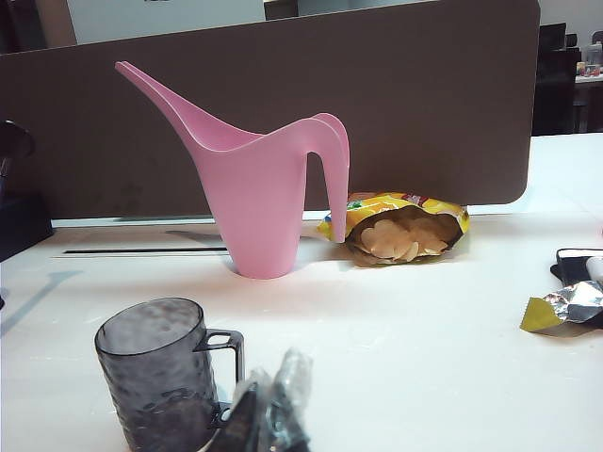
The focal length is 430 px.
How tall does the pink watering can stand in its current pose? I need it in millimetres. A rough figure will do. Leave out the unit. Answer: 250
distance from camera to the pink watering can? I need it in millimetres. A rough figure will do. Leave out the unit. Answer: 523
